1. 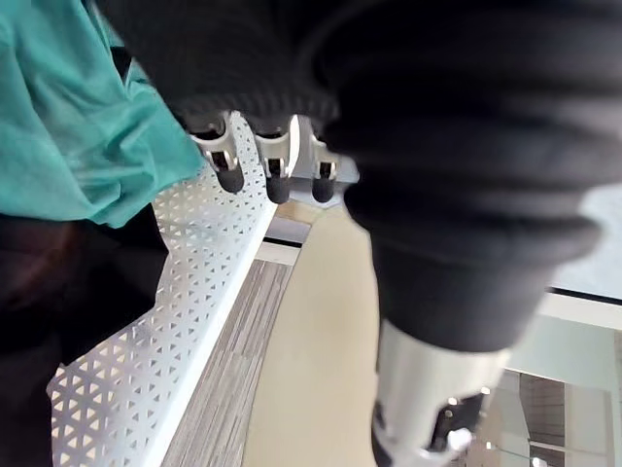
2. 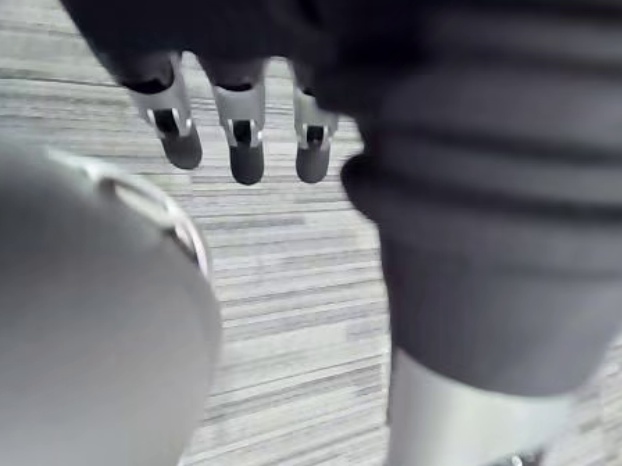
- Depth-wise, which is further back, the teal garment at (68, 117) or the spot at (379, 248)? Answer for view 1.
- The teal garment at (68, 117)
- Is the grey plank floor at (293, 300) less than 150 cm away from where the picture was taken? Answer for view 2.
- Yes
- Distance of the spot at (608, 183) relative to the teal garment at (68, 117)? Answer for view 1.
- 21.4 cm
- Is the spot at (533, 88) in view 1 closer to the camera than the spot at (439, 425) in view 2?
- Yes
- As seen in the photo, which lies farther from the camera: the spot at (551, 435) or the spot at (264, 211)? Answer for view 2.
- The spot at (264, 211)
